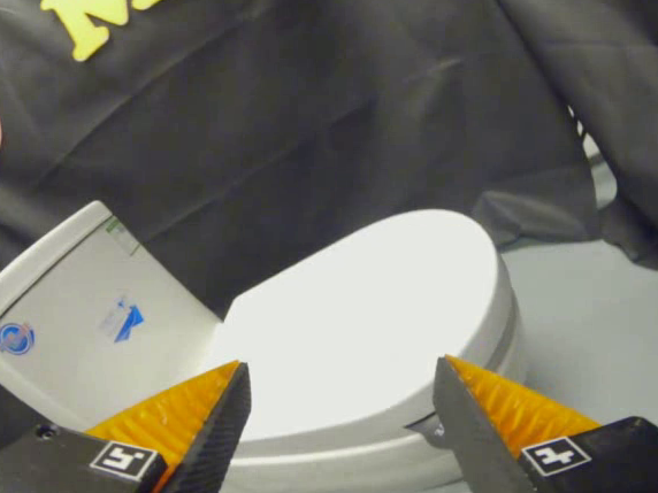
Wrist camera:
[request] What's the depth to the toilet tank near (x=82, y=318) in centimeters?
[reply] 41 cm
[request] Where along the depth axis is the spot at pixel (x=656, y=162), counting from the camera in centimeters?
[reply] 46 cm
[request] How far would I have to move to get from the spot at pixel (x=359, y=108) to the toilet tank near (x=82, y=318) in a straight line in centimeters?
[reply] 84 cm
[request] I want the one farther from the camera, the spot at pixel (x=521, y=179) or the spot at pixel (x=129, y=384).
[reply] the spot at pixel (x=521, y=179)
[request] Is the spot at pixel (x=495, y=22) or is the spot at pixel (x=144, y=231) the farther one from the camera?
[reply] the spot at pixel (x=144, y=231)
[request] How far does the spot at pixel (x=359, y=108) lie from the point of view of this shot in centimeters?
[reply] 91 cm
